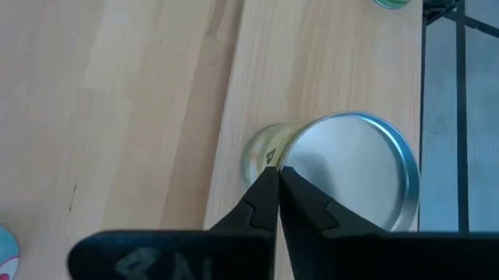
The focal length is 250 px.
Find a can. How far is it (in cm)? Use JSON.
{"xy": [345, 150], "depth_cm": 12.1}
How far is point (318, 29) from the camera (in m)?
0.24
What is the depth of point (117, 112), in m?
0.23
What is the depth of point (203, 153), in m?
0.24
